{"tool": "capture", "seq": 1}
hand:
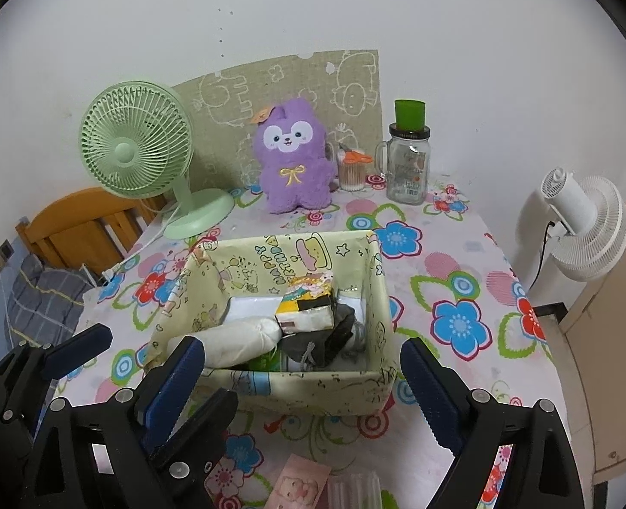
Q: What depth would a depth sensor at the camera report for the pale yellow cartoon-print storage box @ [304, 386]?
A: 154 millimeters.
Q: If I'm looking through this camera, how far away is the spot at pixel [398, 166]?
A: 422 millimeters.
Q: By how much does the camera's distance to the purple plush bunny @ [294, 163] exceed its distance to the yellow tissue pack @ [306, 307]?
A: 216 millimeters.
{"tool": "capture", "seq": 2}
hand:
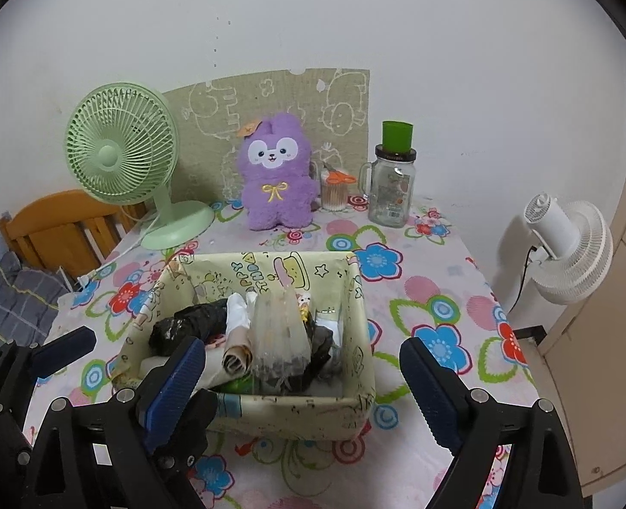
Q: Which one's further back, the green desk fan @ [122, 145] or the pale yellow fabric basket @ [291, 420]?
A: The green desk fan.
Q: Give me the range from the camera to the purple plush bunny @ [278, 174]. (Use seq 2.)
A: 440 millimeters.
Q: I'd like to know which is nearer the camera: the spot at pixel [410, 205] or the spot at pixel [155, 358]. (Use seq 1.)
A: The spot at pixel [155, 358].
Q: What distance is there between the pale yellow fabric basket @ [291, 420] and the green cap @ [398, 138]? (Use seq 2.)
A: 409 millimeters.
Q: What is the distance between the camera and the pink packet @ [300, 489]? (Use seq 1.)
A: 160 millimeters.
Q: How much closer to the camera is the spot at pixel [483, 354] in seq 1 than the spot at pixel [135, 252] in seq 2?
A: 210 millimeters.
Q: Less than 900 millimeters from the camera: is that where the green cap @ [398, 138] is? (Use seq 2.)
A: Yes.
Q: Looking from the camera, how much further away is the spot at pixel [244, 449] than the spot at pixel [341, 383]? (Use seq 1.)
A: 44 millimeters.
